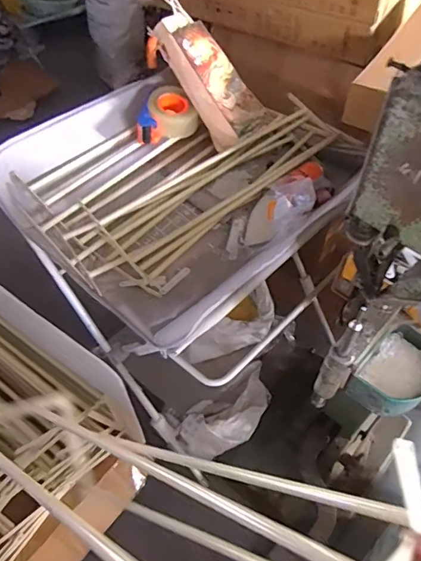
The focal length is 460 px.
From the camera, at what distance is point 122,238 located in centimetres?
108.0

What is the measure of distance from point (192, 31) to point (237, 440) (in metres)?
1.123

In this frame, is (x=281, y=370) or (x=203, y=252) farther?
(x=281, y=370)

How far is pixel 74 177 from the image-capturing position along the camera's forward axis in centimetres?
114.8

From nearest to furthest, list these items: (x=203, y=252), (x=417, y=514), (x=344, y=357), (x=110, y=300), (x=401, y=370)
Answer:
(x=417, y=514), (x=344, y=357), (x=401, y=370), (x=110, y=300), (x=203, y=252)

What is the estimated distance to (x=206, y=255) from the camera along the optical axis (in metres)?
1.069

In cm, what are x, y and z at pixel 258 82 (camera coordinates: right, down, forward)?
(17.5, -70.3, 165.8)

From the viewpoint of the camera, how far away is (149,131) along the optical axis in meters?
1.181

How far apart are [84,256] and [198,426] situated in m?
0.631

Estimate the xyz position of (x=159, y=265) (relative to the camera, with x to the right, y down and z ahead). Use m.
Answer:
(-0.110, -0.032, 1.025)

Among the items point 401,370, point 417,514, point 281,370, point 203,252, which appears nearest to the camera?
point 417,514

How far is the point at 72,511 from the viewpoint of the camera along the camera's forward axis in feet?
4.133

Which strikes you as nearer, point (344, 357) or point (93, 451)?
point (344, 357)

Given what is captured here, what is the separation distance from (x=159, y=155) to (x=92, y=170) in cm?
17.9

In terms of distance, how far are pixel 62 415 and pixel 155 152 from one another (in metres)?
0.699

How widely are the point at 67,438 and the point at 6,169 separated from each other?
0.644 meters

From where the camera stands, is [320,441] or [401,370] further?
[320,441]

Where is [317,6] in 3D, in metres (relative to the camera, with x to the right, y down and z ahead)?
(0.321, -0.813, 1.382)

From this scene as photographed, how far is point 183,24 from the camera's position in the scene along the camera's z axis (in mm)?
1157

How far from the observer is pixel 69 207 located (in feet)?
3.633

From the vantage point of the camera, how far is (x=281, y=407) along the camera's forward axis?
160.3 cm

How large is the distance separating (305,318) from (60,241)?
3.183 ft

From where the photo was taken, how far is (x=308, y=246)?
68.09 inches
